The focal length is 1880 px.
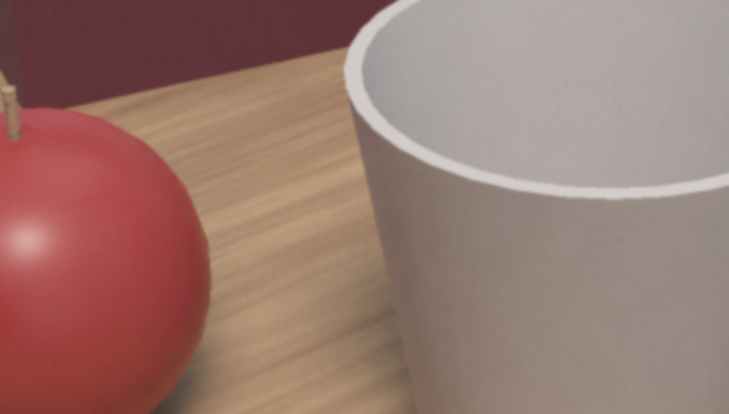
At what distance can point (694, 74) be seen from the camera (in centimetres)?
36.2

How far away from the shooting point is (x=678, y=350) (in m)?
0.317

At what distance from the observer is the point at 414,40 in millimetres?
352

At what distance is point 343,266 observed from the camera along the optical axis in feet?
1.350

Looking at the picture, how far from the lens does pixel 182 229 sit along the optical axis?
0.342 metres

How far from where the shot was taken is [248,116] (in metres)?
0.468

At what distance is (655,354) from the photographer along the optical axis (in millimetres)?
316

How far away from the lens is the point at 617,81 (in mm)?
369
